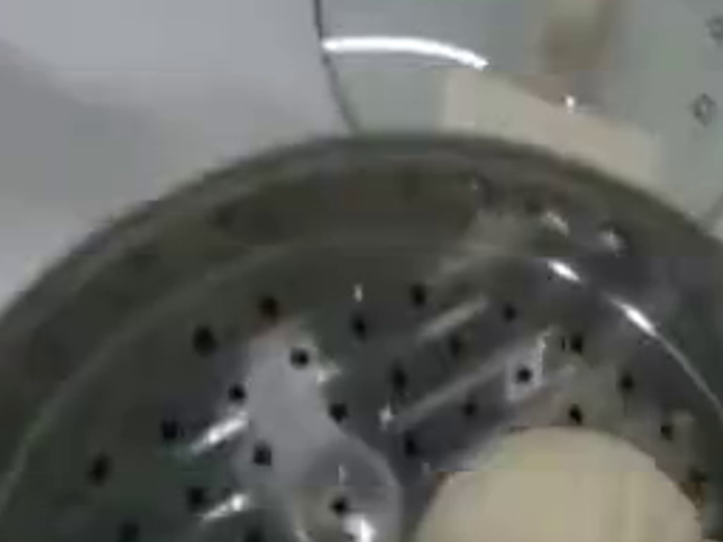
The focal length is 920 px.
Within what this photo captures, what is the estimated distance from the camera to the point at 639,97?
0.548 meters

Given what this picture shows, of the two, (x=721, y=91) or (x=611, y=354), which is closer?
(x=611, y=354)

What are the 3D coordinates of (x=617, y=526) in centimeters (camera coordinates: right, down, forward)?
(5.3, 5.3, 18.3)

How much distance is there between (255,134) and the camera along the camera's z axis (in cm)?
52.6

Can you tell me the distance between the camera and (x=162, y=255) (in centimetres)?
28.2

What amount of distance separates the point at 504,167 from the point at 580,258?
51mm

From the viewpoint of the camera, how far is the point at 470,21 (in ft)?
1.823

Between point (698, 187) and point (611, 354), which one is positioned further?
point (698, 187)

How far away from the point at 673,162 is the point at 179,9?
0.955ft

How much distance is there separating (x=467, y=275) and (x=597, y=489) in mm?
153

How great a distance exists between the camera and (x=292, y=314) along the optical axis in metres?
0.333

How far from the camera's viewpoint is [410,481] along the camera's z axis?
0.317 meters

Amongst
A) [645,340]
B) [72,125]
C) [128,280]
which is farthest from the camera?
[72,125]

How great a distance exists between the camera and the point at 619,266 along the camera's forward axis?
1.000 ft

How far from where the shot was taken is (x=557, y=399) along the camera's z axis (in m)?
0.322

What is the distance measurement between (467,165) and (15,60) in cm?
33.4

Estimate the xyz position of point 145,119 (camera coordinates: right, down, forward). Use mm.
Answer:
(-110, -78, 523)

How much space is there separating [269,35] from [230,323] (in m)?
0.262

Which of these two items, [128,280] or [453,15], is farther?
[453,15]

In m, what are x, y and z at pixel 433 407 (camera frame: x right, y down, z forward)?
(0.026, 0.049, 0.325)

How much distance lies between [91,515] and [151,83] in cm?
28.4

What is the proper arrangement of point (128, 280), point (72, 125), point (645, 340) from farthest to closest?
point (72, 125) > point (645, 340) > point (128, 280)

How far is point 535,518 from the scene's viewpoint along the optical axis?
0.611 ft
